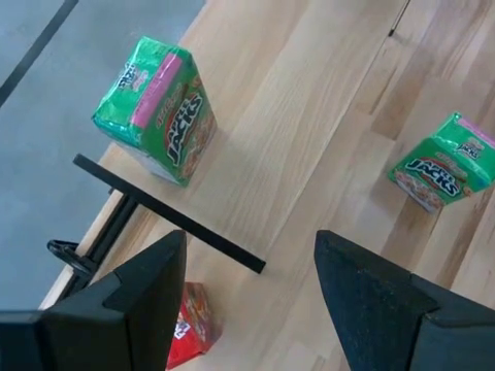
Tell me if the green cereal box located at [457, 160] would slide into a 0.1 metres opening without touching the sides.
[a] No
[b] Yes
[b]
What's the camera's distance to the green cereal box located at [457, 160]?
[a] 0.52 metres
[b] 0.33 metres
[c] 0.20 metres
[b]
